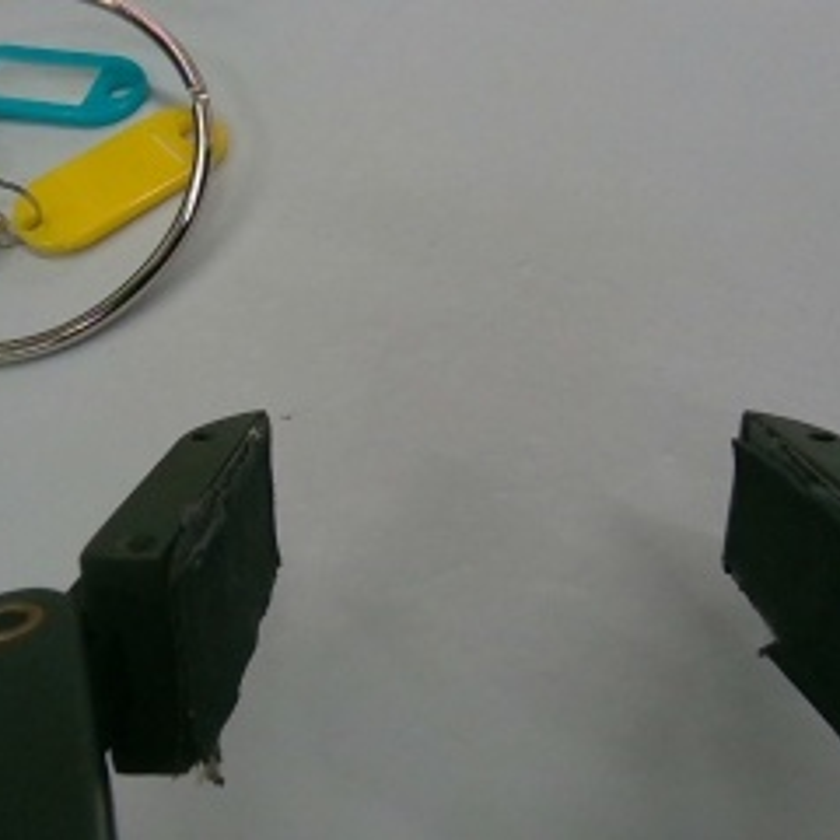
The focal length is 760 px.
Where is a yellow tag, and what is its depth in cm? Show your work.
Pixel: (96, 194)
Edge pixels: (18, 237), (195, 138)
Size in the image = √((195 - 18)² + (237 - 138)²) = 203 px
True size ≈ 4.2 cm
Distance = focal length × true size / size in the image = 760 × 4.2 / 203 = 15.7 cm
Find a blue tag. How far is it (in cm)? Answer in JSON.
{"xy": [113, 96], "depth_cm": 17.3}
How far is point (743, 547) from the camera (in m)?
0.091
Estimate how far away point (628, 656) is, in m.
0.112
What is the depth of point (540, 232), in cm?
15.0
